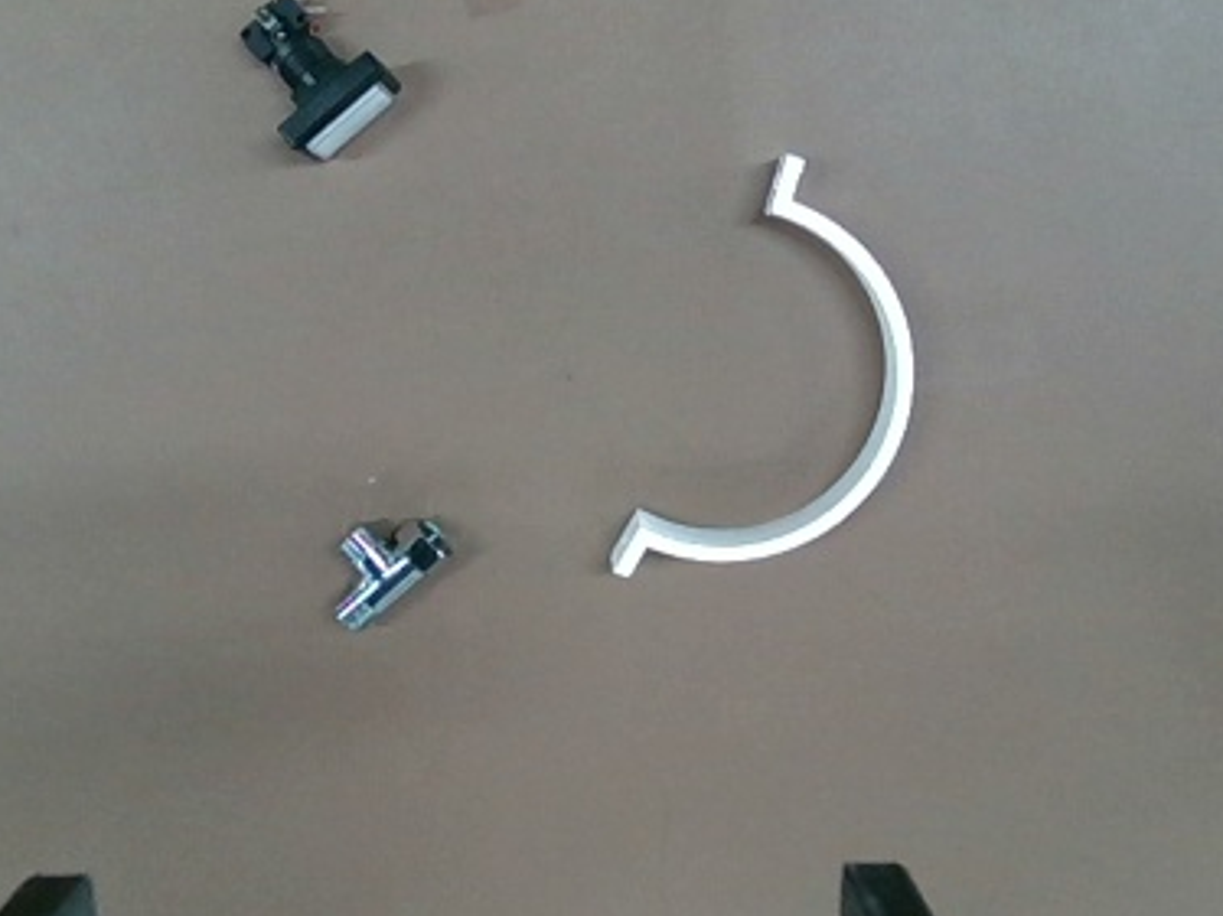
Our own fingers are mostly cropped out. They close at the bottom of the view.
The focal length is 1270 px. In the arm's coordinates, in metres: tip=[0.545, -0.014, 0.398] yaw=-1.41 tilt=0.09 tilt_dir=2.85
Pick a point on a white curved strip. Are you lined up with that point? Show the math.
White curved strip: at (650, 536)
Where the gripper would land: (568, 409)
Offset right in the picture ≈ 0.036 m
Offset up in the picture ≈ -0.054 m
Picture right, in the arm's axes = (cos(yaw), sin(yaw)) = (cos(-1.41), sin(-1.41)) = (0.160, -0.987)
Picture up, in the arm's axes = (-sin(yaw), cos(yaw)) = (0.987, 0.160)
Move = offset right · picture right + offset up · picture up = 0.036 · (0.160, -0.987) + (-0.054) · (0.987, 0.160) = (-0.048, -0.044) m
New position = tip + move = (0.545, -0.014) + (-0.048, -0.044) = (0.497, -0.058) m
Distance to move = √((-0.048)² + (-0.044)²) = 0.065 m
Lined up (within 0.02 m)? 0.065 ≥ 0.02, so no
